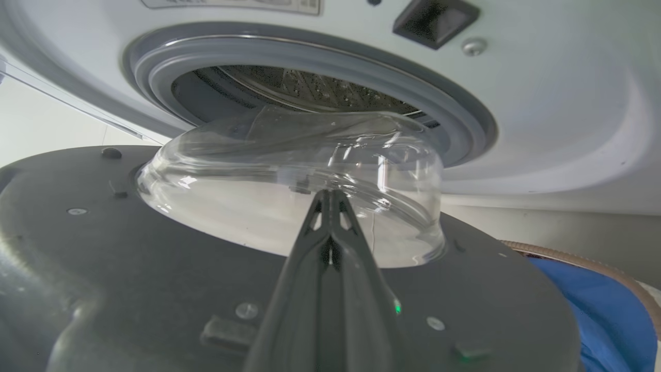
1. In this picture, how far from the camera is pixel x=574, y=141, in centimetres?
14.9 centimetres
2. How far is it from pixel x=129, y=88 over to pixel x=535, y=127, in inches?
12.0 inches
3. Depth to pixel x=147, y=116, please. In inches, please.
11.7 inches
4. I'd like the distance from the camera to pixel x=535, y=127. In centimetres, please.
14.5 centimetres
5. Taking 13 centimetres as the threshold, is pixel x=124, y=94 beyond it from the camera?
yes
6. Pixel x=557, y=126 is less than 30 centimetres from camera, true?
yes
